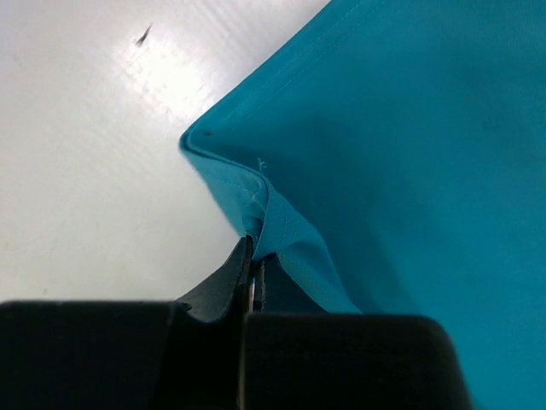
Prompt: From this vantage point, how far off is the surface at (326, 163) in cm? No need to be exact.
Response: 21cm

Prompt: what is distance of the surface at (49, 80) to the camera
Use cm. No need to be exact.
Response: 20cm

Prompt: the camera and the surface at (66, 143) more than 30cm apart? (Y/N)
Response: N

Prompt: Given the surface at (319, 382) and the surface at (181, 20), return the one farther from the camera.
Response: the surface at (181, 20)

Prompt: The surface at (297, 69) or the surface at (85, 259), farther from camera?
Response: the surface at (85, 259)

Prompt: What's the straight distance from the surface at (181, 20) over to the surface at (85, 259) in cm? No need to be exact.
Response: 19cm

